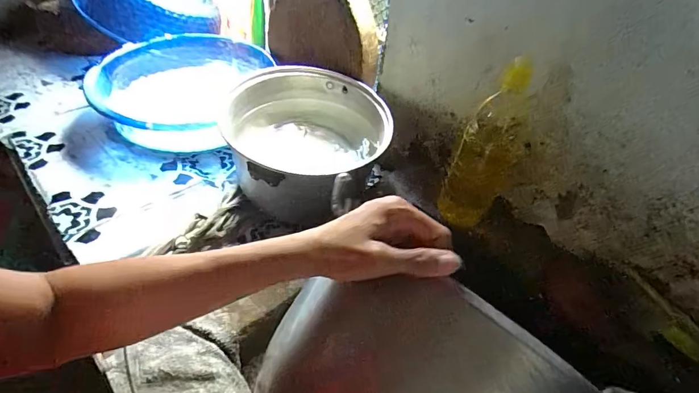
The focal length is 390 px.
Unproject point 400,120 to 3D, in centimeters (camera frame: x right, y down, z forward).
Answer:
(9.3, -13.8, 70.7)

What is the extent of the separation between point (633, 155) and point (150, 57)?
3.092ft

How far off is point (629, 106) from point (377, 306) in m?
0.39

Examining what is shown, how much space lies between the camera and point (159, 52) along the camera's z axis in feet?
2.97

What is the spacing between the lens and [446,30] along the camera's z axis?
0.58m

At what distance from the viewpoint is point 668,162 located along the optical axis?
18.29 inches

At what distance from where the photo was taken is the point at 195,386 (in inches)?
16.96

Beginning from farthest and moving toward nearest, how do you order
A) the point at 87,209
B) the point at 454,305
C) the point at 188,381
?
the point at 87,209
the point at 188,381
the point at 454,305

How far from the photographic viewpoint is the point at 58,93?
90.4 centimetres

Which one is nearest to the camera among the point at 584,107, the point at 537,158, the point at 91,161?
the point at 584,107

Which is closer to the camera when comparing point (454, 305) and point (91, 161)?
point (454, 305)

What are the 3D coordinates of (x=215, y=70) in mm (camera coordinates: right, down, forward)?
(-321, -301, 931)

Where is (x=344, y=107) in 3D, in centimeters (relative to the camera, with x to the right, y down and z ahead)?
(-0.9, -17.0, 73.9)

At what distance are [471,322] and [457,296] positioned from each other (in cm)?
2.3

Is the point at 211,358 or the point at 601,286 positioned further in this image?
the point at 601,286

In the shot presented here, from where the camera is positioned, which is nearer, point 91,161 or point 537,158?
point 537,158

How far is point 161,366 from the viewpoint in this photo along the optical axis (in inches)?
17.11

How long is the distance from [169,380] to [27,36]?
1.16 m

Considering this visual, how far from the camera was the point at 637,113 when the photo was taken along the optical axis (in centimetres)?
46.0

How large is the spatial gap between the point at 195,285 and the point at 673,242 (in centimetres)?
56.0

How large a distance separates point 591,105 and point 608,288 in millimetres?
268

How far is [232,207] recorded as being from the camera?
2.124 ft

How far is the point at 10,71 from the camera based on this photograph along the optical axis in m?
0.96
